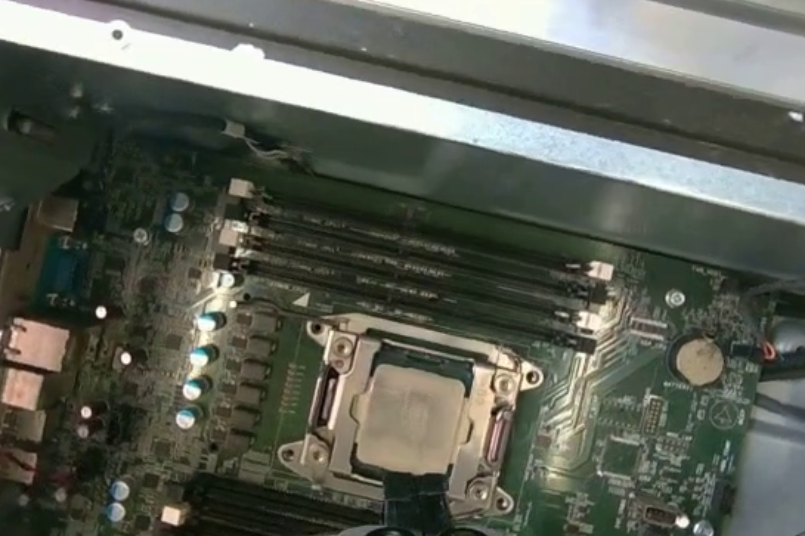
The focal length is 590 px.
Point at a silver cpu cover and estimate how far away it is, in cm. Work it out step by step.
Location: (415, 400)
Edge pixels: (316, 395), (506, 438)
Size in the image = √((506 − 316)² + (438 − 395)²) = 195 px
Actual size ≈ 8.1 cm
Depth = focal length × actual size / size in the image = 590 × 8.1 / 195 = 24.5 cm
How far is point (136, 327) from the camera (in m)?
0.250
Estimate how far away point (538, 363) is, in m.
0.250
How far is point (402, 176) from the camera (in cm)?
22.4
